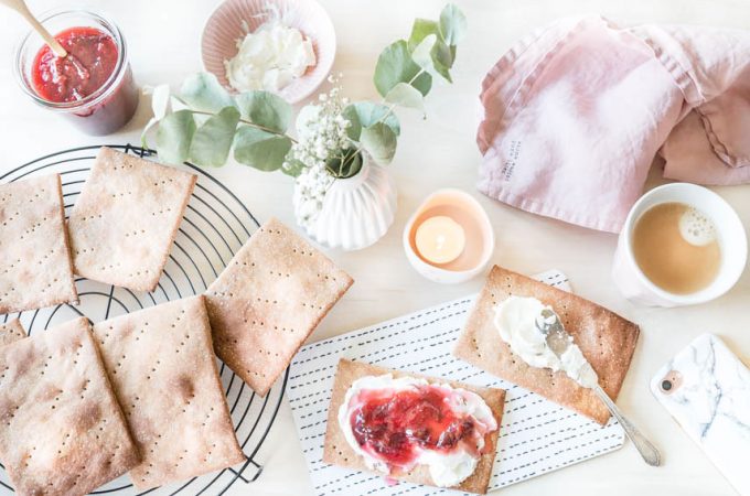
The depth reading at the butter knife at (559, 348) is 0.849 m.
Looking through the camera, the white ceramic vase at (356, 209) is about 0.829 m away.
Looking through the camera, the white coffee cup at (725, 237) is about 0.834 m away.
